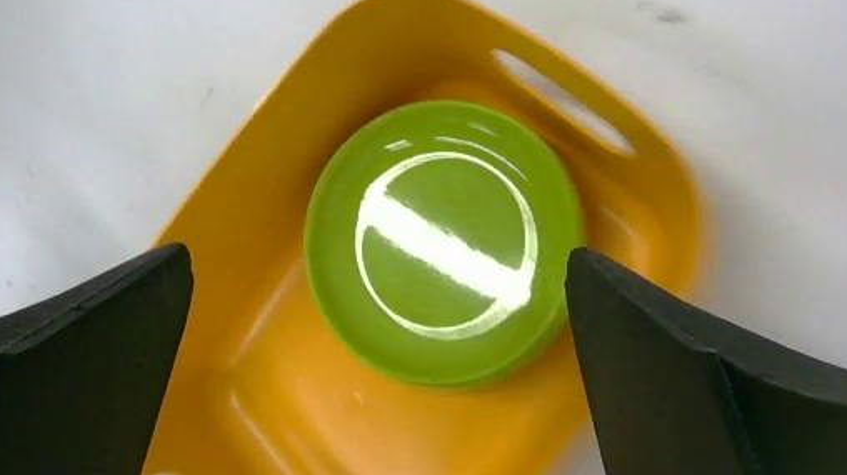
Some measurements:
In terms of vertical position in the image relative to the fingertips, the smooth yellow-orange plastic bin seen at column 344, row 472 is further down.
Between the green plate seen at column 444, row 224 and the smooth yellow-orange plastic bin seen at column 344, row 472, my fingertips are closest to the green plate.
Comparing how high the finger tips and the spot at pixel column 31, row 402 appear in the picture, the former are higher.
